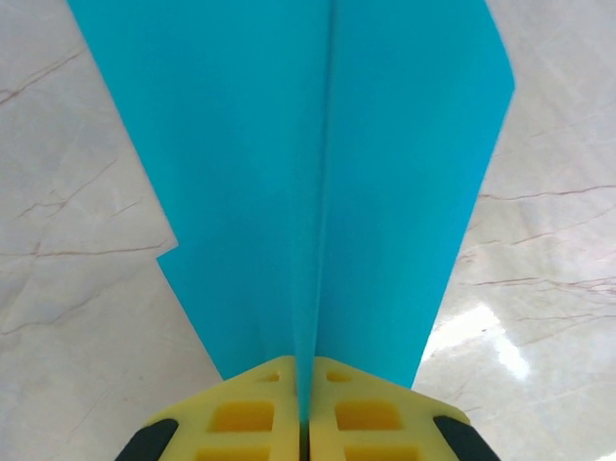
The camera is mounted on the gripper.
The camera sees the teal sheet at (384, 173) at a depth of 9.8 centimetres.
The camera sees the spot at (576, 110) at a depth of 10.5 centimetres.
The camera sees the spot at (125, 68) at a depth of 9.2 centimetres.
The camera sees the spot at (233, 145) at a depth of 9.4 centimetres.
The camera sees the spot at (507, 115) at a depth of 10.4 centimetres.
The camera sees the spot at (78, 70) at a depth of 9.3 centimetres.
